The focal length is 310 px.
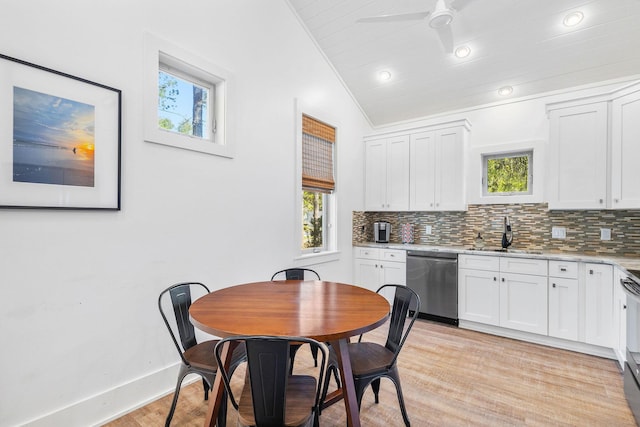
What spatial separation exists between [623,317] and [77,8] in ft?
14.9

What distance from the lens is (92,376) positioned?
6.33ft

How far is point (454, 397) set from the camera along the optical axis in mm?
2254

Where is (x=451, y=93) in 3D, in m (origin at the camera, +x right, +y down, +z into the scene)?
(1.70, -1.56, 4.02)

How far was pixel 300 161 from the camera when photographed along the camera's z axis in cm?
348

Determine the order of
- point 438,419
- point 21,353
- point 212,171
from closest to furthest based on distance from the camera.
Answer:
point 21,353
point 438,419
point 212,171

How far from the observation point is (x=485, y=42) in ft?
10.7

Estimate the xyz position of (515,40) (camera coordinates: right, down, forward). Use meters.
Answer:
(2.00, -1.77, 3.18)

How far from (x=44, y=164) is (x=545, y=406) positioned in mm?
3541

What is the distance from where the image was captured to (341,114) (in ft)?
13.9

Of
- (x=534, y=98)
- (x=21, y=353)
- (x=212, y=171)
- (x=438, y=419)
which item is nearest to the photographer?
(x=21, y=353)

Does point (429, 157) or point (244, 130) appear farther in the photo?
point (429, 157)

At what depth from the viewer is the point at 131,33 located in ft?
6.87

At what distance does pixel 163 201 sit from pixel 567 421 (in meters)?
3.11

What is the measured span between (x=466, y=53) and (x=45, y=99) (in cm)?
376

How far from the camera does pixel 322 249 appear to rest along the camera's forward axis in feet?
13.5

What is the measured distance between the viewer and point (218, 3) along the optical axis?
8.60ft

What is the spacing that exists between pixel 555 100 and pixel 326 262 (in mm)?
3238

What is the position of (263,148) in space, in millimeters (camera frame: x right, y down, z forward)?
(-560, -644, 3072)

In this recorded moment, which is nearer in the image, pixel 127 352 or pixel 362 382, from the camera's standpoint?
pixel 362 382

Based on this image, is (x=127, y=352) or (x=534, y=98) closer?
(x=127, y=352)

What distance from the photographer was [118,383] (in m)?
2.05

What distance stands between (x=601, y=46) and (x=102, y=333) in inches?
195
